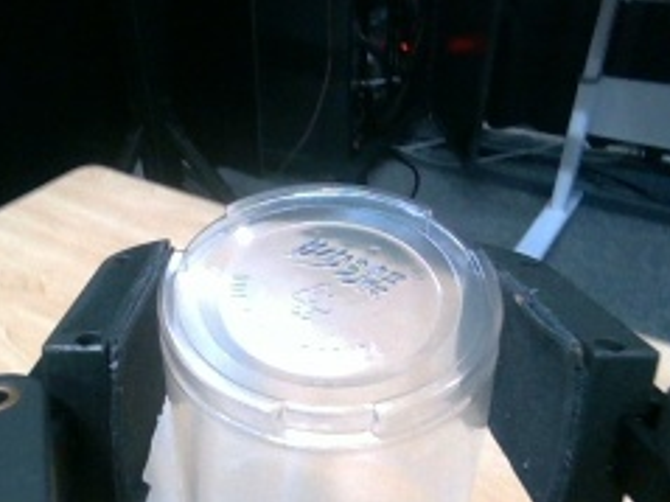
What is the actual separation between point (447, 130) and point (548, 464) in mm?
2064

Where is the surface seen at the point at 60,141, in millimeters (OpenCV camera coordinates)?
(-614, -245, 1297)

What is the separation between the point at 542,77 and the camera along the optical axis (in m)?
2.125

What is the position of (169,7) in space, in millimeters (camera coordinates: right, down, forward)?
(-437, -643, 1571)

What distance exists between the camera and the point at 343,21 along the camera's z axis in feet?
5.027

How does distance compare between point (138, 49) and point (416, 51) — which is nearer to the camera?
point (138, 49)

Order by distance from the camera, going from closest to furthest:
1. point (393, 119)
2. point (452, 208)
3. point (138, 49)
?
point (138, 49) < point (452, 208) < point (393, 119)

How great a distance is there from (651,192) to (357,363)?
2.104 m

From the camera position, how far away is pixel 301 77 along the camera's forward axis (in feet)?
5.383

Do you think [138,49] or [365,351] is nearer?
[365,351]

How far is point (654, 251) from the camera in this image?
169.2 centimetres

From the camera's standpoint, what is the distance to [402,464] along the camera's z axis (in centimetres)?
7.9

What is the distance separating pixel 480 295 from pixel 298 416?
0.033 meters

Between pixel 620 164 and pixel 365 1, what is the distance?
1.009m

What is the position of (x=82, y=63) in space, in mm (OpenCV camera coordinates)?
(-565, -422, 1309)

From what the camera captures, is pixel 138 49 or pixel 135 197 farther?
pixel 138 49

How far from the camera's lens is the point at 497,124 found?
227.7 cm

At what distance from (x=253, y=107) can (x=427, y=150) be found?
0.742m

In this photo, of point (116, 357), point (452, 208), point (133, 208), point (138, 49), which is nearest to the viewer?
point (116, 357)

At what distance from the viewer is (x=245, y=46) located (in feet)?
5.194

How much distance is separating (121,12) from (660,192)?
161.3 cm

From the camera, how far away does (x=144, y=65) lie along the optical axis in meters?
1.478

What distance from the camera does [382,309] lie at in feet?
0.283
